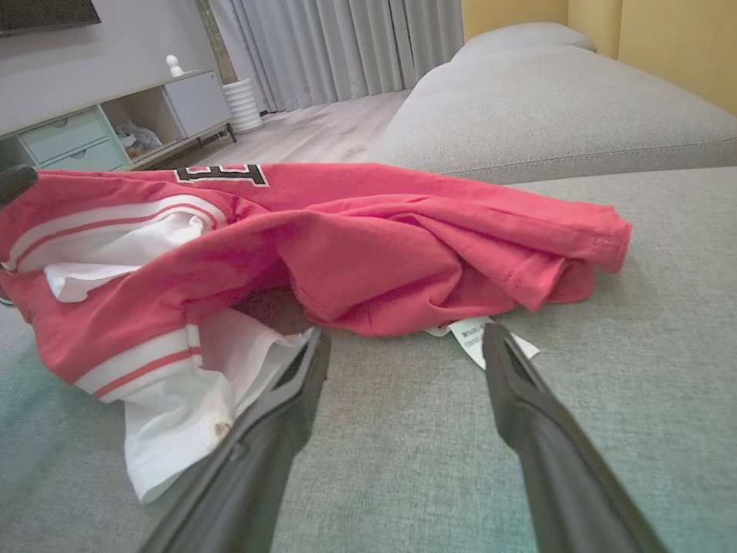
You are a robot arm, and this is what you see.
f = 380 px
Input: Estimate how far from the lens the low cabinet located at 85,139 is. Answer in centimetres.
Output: Approximately 200cm
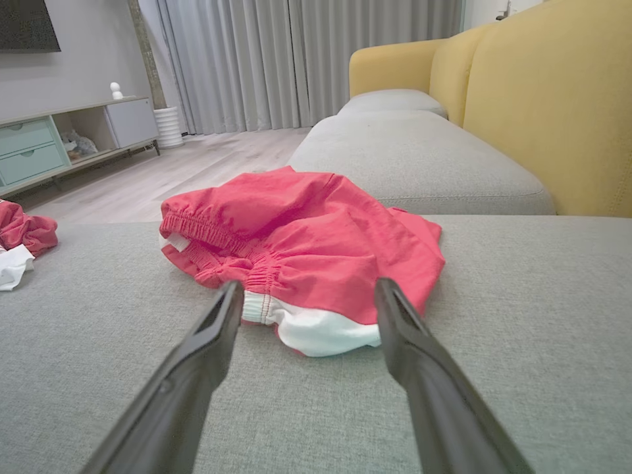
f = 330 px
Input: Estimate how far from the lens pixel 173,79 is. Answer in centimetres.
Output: Approximately 368cm
